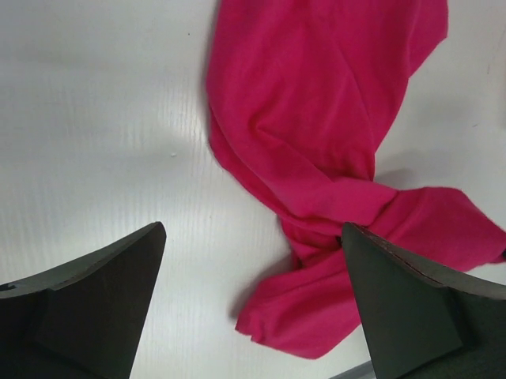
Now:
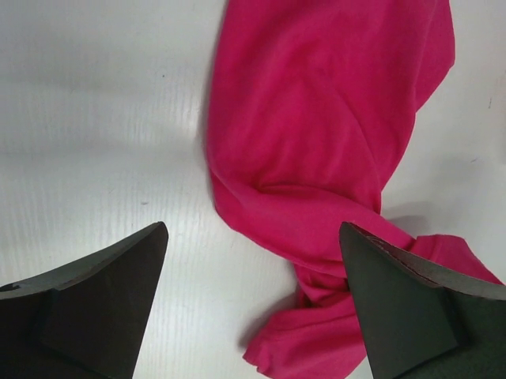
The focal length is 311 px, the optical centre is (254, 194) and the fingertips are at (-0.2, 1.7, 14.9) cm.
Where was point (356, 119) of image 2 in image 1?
[352, 72]
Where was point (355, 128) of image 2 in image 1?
[351, 80]
